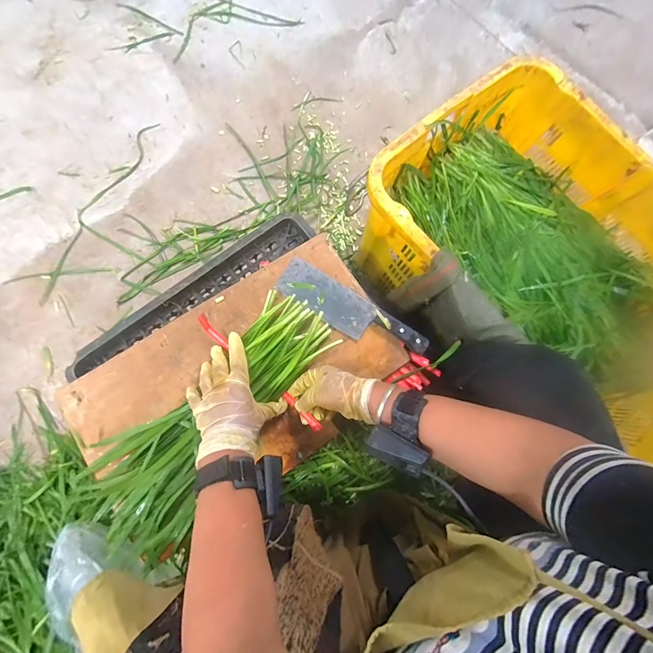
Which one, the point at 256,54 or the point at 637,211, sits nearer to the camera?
the point at 637,211

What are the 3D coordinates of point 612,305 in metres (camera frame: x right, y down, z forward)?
(0.694, -0.051, 0.773)

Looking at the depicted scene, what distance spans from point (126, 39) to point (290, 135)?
656 millimetres

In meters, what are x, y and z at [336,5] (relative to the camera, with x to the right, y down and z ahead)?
(0.039, -1.216, 1.204)

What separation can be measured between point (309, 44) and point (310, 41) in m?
0.02

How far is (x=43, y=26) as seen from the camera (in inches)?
41.49

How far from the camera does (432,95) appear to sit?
3.675 feet

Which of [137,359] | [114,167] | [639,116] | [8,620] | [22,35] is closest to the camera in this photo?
[137,359]

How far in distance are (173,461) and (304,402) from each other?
0.702ft

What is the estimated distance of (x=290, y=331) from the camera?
51.4cm

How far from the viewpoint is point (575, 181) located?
0.75 meters

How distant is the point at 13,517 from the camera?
646 millimetres

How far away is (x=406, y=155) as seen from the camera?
0.60m

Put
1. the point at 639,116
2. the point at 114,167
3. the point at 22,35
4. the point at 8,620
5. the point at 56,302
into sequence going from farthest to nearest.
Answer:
the point at 639,116
the point at 22,35
the point at 114,167
the point at 56,302
the point at 8,620

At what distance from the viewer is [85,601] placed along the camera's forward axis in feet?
1.24

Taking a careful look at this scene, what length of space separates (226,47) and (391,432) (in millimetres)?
1348

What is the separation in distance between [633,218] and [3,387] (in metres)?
1.53

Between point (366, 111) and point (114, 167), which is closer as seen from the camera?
point (114, 167)

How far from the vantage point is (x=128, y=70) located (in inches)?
40.78

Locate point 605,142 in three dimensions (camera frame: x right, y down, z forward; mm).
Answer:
(567, -374, 647)

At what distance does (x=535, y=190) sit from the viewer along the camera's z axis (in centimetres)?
76.3

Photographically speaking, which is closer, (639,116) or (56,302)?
(56,302)

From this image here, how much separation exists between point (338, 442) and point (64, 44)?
150.0cm
